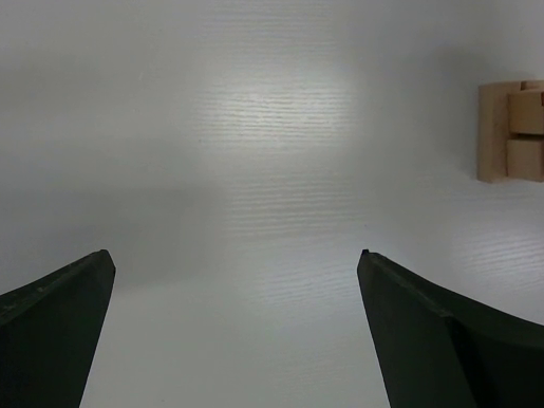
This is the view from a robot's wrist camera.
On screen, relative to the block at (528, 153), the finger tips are lower.
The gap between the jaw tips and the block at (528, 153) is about 25.9 cm.
